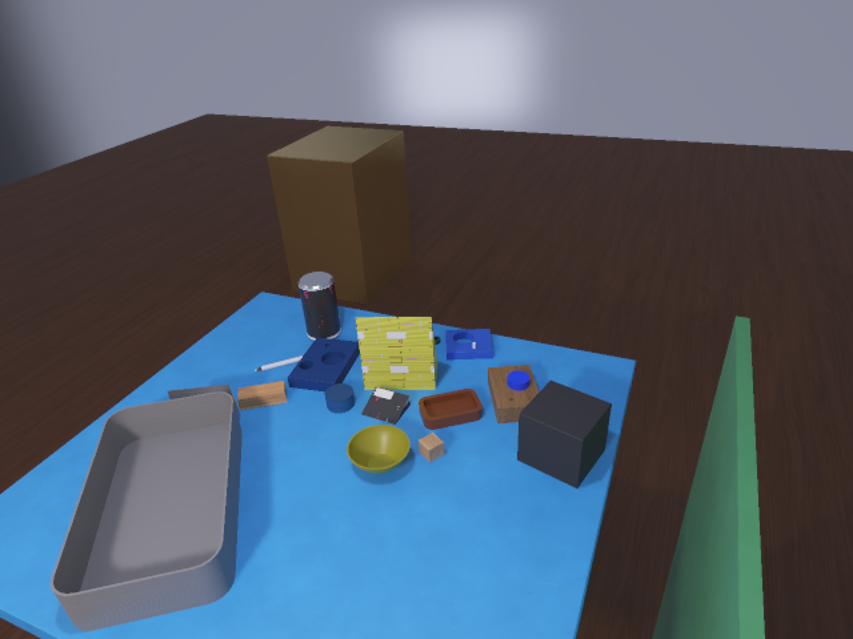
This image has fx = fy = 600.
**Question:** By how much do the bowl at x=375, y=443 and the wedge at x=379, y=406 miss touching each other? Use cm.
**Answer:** approximately 5 cm

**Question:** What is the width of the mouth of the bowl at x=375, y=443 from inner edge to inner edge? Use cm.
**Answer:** approximately 9 cm

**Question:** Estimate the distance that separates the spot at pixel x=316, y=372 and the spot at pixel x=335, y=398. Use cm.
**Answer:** approximately 9 cm

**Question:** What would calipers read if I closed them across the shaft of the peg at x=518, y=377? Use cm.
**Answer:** approximately 4 cm

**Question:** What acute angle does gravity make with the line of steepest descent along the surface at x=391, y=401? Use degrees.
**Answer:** approximately 69°

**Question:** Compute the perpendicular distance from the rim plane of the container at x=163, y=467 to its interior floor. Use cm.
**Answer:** approximately 6 cm

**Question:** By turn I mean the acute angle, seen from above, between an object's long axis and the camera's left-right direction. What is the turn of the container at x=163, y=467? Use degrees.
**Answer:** approximately 77°

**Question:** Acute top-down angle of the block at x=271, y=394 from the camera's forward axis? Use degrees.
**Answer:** approximately 79°

